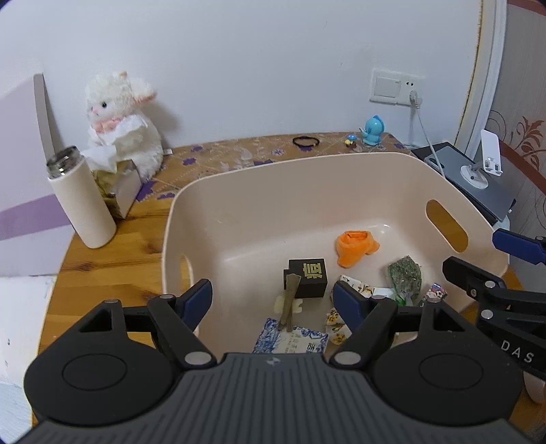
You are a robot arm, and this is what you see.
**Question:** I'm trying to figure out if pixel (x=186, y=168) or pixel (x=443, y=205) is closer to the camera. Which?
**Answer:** pixel (x=443, y=205)

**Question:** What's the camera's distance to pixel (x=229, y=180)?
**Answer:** 25.2cm

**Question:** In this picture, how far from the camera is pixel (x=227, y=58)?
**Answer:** 43.7cm

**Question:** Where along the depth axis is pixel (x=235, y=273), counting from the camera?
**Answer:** 30.0cm

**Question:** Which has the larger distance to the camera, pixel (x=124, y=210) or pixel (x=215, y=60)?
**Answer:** pixel (x=215, y=60)

